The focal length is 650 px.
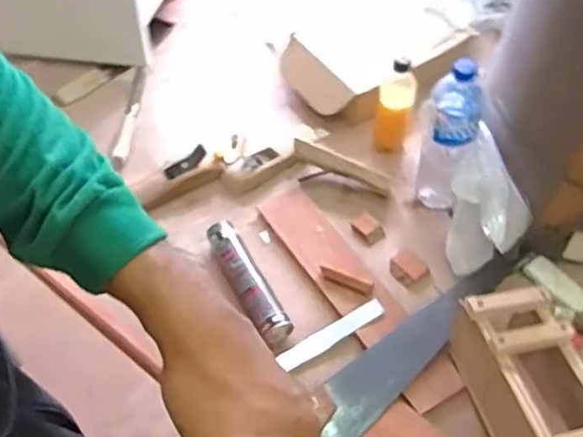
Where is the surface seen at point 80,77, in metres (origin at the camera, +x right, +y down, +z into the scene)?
(-0.416, -0.277, 1.296)

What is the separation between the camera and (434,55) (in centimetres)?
122.7

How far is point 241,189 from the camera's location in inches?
44.73

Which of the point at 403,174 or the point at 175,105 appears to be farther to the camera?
the point at 175,105

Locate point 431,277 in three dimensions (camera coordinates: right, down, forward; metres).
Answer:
(0.214, 0.092, 1.016)

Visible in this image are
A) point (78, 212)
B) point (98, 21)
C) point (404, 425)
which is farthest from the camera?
point (98, 21)

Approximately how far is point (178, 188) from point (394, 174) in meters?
0.368

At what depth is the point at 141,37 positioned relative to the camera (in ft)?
4.168

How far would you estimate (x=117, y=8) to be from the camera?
1.236m

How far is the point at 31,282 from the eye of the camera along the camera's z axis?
1004 mm

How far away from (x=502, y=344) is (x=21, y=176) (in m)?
0.624

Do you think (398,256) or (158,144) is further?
(158,144)

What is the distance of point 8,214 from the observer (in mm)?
347

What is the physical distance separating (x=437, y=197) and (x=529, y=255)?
0.173 meters

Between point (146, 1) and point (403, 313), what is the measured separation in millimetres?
821

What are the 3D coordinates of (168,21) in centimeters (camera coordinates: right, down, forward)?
(-25.5, -40.5, 138.3)

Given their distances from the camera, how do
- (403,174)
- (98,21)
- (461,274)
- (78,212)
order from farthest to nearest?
1. (98,21)
2. (403,174)
3. (461,274)
4. (78,212)

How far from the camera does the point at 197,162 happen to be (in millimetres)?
1117

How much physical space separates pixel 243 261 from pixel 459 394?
361 mm

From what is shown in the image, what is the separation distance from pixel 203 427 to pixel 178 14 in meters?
1.205

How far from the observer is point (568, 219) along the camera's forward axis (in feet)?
3.050

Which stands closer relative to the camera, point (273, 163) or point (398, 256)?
point (398, 256)

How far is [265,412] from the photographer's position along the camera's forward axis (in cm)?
35.6
